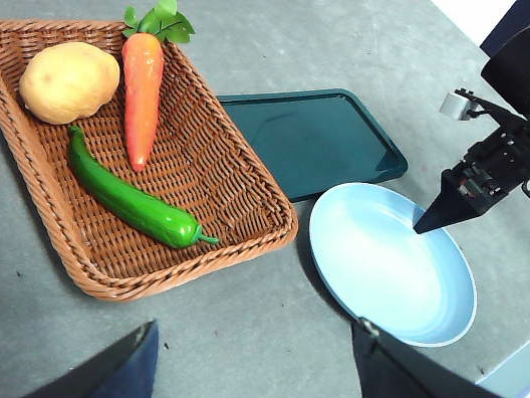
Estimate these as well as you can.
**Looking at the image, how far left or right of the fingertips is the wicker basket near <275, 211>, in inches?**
For the wicker basket near <275, 211>: 0.6 inches right.

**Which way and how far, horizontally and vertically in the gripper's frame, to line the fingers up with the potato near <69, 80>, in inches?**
Move the gripper 6.3 inches left and 2.5 inches up.

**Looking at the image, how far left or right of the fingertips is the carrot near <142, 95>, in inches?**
For the carrot near <142, 95>: 4.2 inches left.

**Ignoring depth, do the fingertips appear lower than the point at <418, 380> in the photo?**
No.

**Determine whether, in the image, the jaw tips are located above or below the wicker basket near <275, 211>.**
The jaw tips appear below the wicker basket near <275, 211> in the image.

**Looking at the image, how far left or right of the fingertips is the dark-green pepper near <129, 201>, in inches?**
For the dark-green pepper near <129, 201>: 4.1 inches left.

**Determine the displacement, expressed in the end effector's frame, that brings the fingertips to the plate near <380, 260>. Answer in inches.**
Measured from the fingertips in the gripper frame, the plate near <380, 260> lies 5.3 inches right, 4.8 inches down and 13.5 inches forward.

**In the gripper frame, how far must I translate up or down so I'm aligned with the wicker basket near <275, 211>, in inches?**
Move 1.7 inches down.

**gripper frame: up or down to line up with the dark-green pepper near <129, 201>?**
It's down in the gripper's frame.

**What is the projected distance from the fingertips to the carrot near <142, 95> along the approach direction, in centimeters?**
About 33.0 centimeters, forward only.

